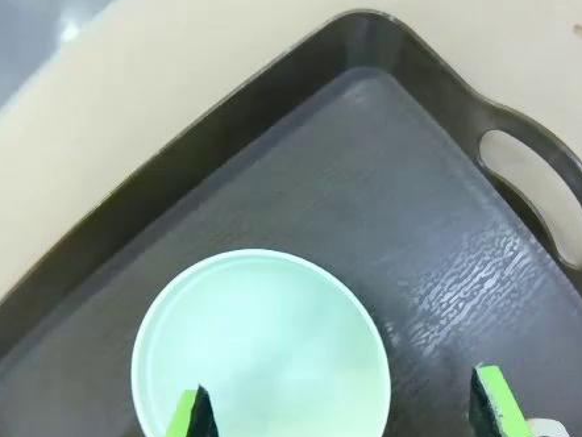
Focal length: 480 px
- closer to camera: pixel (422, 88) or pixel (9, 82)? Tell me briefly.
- Pixel (422, 88) is closer.
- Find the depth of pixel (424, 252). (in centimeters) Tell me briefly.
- It's about 23.6 centimetres away.
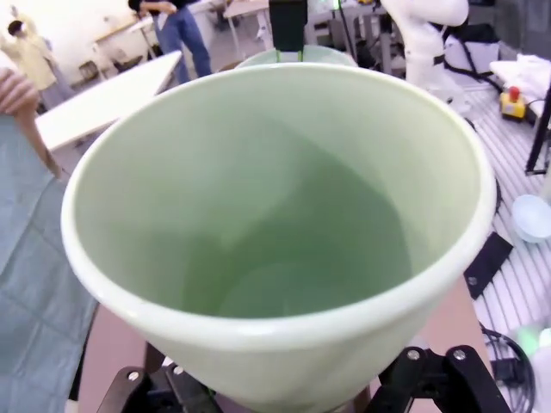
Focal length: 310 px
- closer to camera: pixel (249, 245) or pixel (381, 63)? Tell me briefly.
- Pixel (249, 245) is closer.
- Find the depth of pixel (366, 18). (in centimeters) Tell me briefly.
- It's about 229.2 centimetres away.
